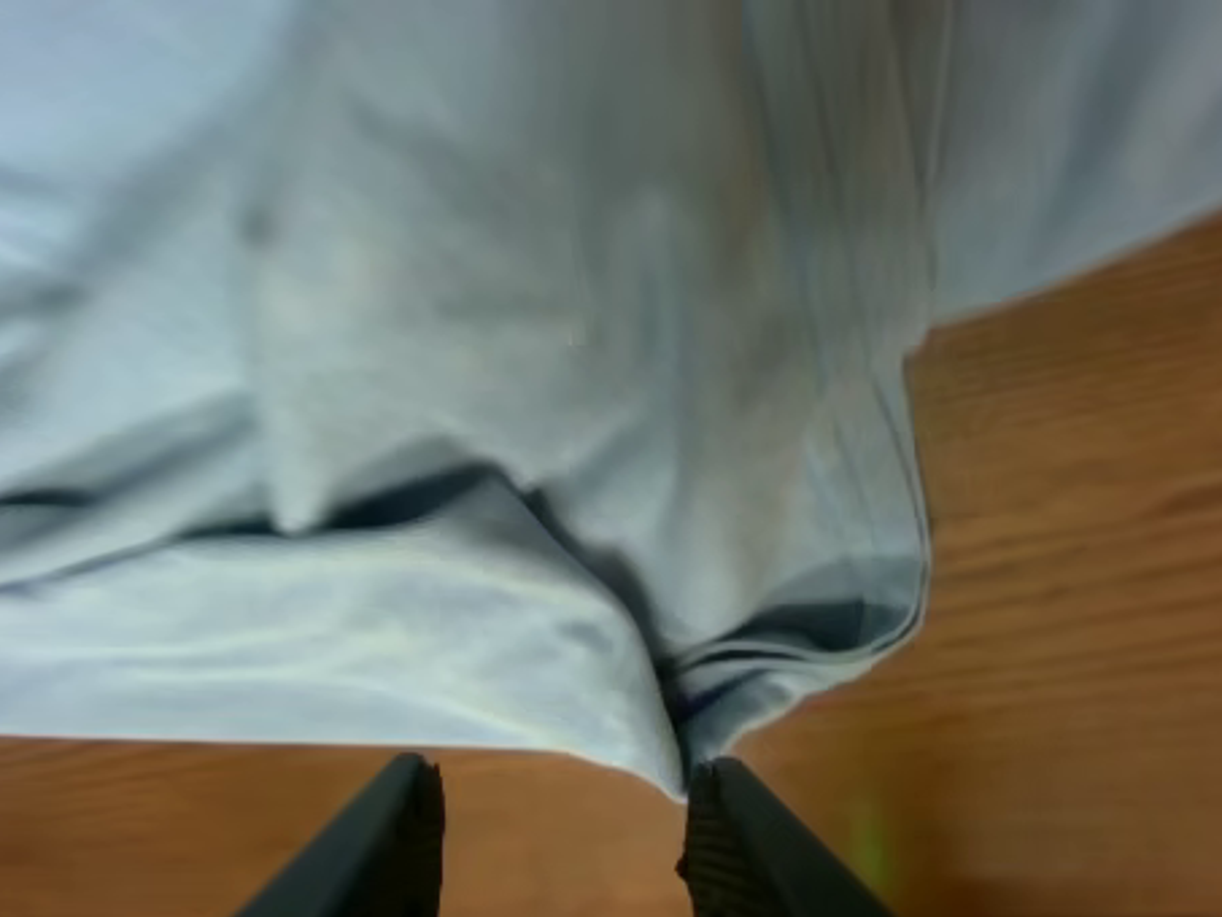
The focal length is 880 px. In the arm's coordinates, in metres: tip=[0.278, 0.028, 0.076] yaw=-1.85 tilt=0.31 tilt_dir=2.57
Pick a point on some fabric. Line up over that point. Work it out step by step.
Fabric: pixel (308, 341)
Going straight down, the gripper lands at: (607, 363)
Offset right in the picture ≈ -0.056 m
Offset up in the picture ≈ 0.000 m
Picture right, in the arm's axes = (cos(yaw), sin(yaw)) = (cos(-1.85), sin(-1.85)) = (-0.276, -0.961)
Picture up, in the arm's axes = (-sin(yaw), cos(yaw)) = (0.961, -0.276)
Move = offset right × picture right + offset up × picture up = -0.056 × (-0.276, -0.961) + 0.000 × (0.961, -0.276) = (0.015, 0.054) m
New position = tip + move = (0.278, 0.028) + (0.015, 0.054) = (0.293, 0.082) m
Length of the move = √(0.015² + 0.054²) = 0.056 m
Lined up already (within 0.02 m)? 0.056 ≥ 0.02, so no
